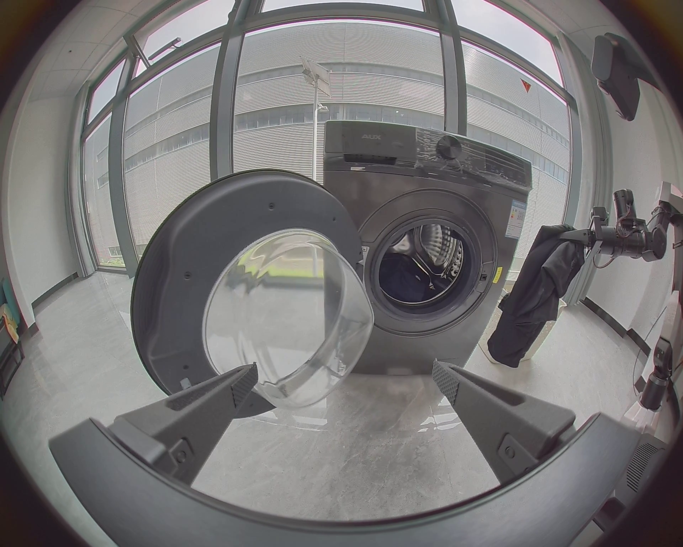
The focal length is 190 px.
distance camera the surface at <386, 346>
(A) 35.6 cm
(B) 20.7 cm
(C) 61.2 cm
C

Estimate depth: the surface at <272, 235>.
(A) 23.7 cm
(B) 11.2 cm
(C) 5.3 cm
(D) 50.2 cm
A

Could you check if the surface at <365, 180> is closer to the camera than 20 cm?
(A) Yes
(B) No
B

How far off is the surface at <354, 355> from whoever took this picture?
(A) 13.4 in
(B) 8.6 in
A

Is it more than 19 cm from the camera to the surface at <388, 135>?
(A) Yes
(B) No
A

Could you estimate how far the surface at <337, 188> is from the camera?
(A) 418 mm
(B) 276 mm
A

